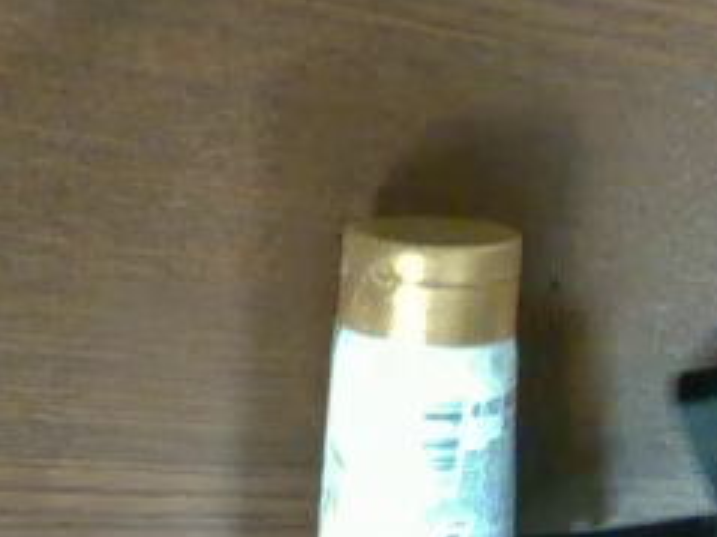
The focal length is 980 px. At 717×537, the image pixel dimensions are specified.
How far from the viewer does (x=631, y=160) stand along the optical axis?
0.305 meters

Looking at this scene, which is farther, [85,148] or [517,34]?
[517,34]

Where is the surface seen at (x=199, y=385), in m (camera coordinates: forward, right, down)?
(0.285, -0.047, 0.034)

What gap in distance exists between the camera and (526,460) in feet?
1.035

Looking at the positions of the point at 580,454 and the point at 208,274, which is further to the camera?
the point at 580,454

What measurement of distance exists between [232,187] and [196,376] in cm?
5.7

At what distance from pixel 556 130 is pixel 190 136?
11.0cm

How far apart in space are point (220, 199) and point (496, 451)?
0.103 meters

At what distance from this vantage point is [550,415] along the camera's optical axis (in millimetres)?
314

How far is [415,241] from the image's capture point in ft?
0.803

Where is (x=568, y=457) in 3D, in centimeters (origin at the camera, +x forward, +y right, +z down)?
(31.9, 6.6, 6.0)

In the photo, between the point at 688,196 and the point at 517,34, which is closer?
the point at 517,34

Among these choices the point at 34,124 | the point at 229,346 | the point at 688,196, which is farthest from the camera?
the point at 688,196

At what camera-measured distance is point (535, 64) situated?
0.292 m

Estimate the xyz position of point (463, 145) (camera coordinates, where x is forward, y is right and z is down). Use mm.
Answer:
(291, 30, -36)

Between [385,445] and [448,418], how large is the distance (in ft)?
0.058

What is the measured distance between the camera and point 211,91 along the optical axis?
0.886ft

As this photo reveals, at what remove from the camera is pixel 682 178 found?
12.20 inches

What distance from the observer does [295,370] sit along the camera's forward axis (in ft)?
0.956

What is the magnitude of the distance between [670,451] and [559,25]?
143 mm

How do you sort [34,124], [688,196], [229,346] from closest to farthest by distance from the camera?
1. [34,124]
2. [229,346]
3. [688,196]

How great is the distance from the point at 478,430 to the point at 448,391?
15 mm

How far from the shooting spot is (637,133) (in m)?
0.303
